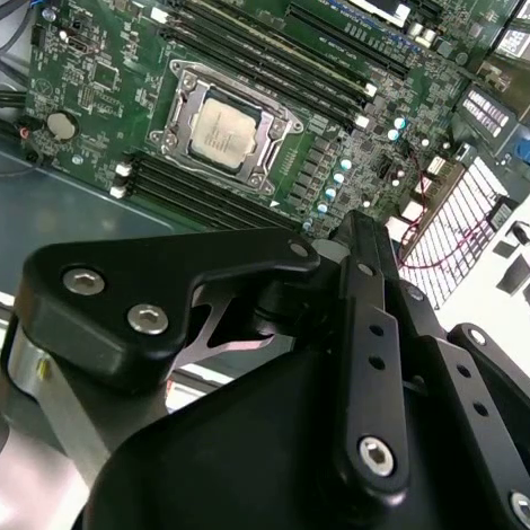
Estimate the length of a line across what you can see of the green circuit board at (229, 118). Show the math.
True span ≈ 31.5 cm
Endpoints: (33, 118), (450, 118)
Span in the image = 450 − 33 = 417 px
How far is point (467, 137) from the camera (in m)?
0.318
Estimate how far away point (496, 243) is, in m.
0.210
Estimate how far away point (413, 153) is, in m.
0.339
